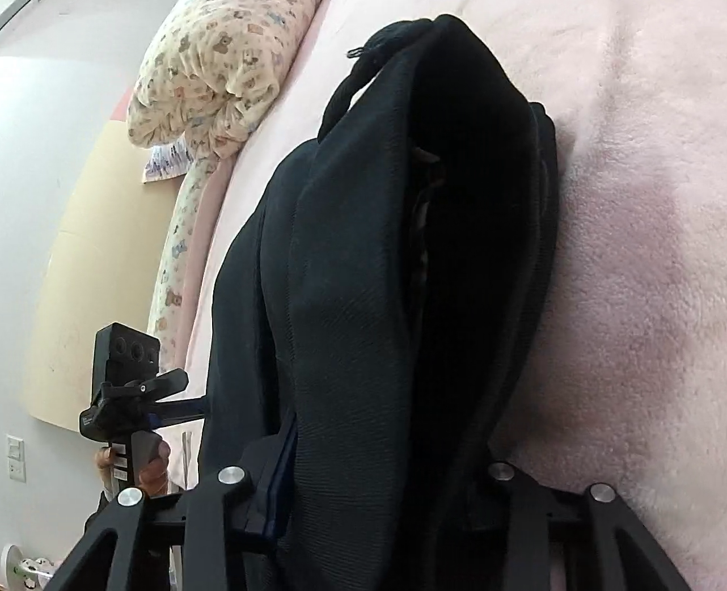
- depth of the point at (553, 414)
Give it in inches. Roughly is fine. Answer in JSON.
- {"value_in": 3}
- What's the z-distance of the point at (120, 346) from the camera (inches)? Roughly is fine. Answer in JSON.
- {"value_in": 11}
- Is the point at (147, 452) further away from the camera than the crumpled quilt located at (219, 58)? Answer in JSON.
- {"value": false}
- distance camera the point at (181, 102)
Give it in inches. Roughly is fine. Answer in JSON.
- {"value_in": 25}
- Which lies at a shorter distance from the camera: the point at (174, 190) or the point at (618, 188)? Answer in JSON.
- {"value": "point at (618, 188)"}
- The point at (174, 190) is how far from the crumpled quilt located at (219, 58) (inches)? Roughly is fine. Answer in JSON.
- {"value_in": 29}
